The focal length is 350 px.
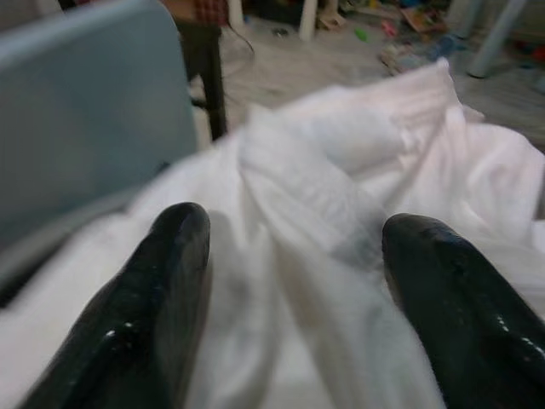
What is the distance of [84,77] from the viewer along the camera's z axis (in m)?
0.27

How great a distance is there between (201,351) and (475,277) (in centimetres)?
6.1

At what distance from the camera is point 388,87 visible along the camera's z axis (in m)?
0.15

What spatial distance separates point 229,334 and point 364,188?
0.06 meters

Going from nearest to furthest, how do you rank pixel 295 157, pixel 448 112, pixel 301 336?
pixel 301 336
pixel 295 157
pixel 448 112

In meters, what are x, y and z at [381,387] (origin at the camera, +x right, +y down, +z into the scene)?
(0.021, 0.037, 0.069)

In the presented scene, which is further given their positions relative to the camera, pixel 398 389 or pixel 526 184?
pixel 526 184

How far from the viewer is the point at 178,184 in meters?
0.13

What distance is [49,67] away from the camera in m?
0.24

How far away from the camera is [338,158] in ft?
0.40

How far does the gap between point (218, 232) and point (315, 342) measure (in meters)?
0.04

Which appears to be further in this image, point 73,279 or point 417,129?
point 417,129

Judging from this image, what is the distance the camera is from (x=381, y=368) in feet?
0.23

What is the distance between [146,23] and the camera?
315mm

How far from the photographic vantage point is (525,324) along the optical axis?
5.7cm

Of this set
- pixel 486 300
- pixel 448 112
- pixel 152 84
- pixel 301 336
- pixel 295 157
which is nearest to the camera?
pixel 486 300

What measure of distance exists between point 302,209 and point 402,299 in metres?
0.04

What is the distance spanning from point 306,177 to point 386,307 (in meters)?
0.04

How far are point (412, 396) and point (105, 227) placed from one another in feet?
0.34

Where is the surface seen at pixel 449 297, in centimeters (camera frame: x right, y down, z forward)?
(3.3, 1.8, 6.6)

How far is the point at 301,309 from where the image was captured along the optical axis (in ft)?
0.29

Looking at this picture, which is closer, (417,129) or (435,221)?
(435,221)

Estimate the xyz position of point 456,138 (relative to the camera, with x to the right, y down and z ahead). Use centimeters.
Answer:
(7.5, -2.7, 14.3)
